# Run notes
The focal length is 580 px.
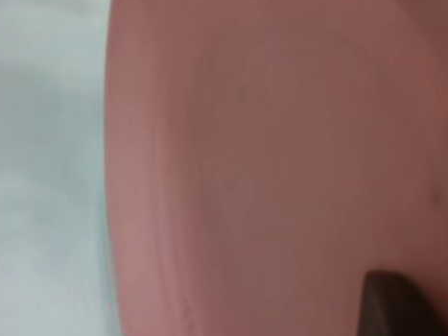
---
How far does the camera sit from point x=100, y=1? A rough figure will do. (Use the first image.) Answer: 44 centimeters
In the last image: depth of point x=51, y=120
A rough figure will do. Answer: 40 centimeters
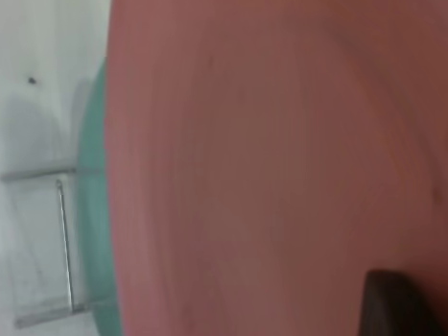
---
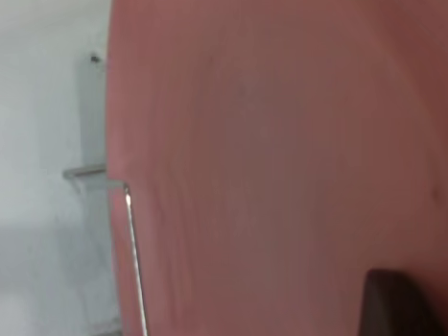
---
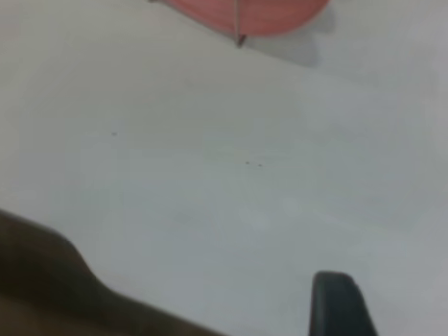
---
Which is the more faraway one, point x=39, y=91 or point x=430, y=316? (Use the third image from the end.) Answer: point x=39, y=91
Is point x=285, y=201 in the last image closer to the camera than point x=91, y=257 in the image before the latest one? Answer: no
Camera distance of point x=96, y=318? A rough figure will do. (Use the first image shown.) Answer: 37 centimeters
